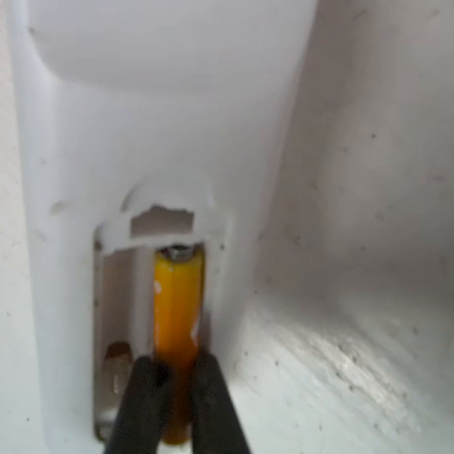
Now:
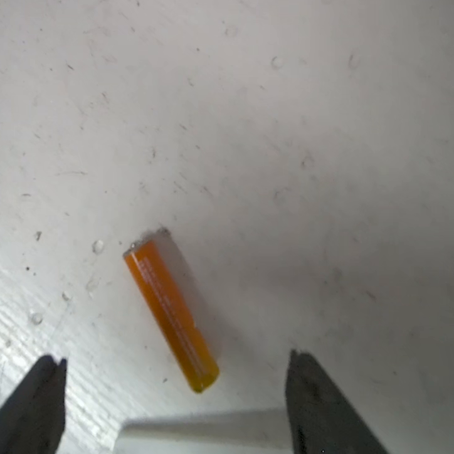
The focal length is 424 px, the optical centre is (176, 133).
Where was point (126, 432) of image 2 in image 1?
out of view
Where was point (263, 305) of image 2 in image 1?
out of view
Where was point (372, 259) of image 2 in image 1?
out of view
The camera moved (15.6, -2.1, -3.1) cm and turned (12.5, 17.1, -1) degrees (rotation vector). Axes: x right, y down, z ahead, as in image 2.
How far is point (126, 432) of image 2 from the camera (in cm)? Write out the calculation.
Match in image 1: out of view, so can't triangulate
Estimated depth ≈ 13.1 cm
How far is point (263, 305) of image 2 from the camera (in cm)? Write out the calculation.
Match in image 1: out of view, so can't triangulate
Estimated depth ≈ 13.2 cm
